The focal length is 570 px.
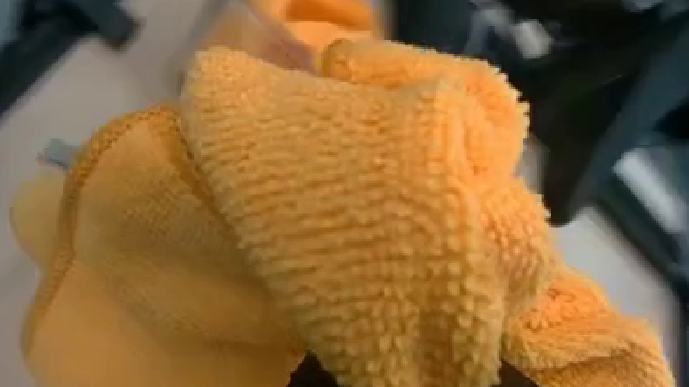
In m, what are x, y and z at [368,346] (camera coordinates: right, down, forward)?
(0.003, 0.019, 0.069)

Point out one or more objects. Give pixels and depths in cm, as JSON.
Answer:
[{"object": "cloth", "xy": [360, 246], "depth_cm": 7.3}]

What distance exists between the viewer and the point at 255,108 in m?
0.09

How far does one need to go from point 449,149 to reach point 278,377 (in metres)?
0.05

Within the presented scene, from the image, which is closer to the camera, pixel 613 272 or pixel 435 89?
pixel 435 89

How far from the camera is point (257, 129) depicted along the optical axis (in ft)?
0.28

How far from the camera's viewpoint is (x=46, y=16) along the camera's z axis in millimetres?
327

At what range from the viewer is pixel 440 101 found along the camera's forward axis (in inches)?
3.13

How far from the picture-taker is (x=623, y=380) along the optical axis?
0.09m

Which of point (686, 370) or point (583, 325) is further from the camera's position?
point (686, 370)

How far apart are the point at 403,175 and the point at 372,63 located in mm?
31

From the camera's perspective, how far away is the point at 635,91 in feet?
0.49

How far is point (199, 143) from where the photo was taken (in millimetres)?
86

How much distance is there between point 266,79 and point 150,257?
3.9 centimetres

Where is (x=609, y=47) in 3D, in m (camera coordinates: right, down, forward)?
(0.083, -0.046, 0.181)

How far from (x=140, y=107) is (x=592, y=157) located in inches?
10.82

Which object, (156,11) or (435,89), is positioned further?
(156,11)

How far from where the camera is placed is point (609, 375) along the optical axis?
9.1 centimetres
